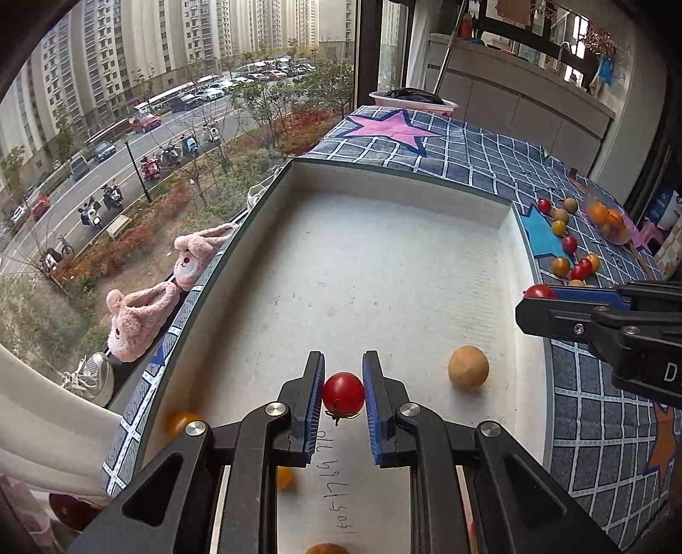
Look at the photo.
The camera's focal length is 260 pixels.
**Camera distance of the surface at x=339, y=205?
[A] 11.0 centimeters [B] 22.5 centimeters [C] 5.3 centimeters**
B

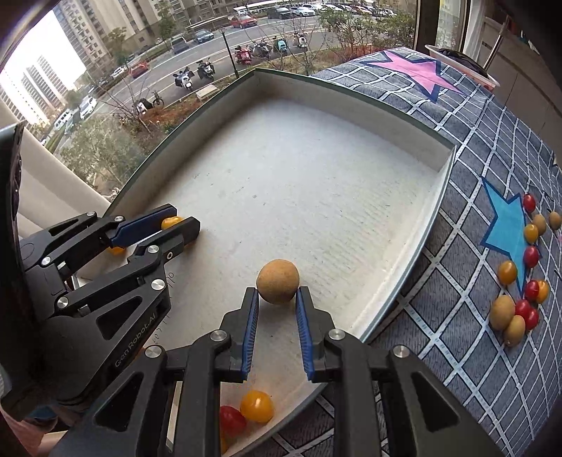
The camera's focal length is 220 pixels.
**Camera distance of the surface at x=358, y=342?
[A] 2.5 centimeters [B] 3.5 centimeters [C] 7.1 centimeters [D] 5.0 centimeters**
C

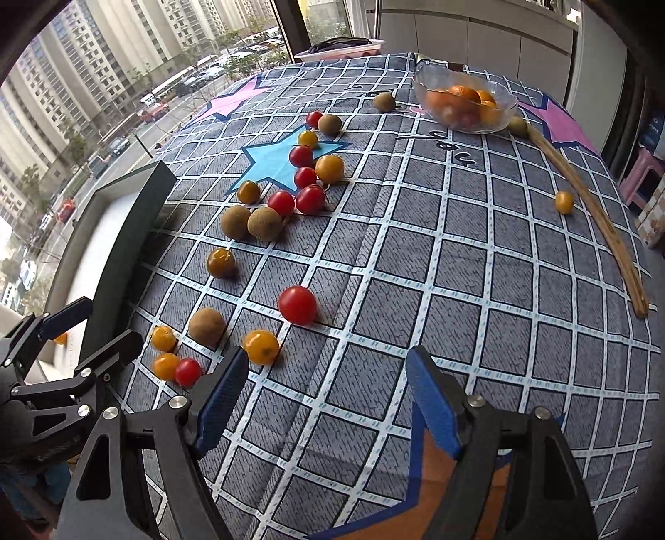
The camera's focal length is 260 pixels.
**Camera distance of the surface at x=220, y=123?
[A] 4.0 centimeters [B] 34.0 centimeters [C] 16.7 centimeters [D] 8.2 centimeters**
B

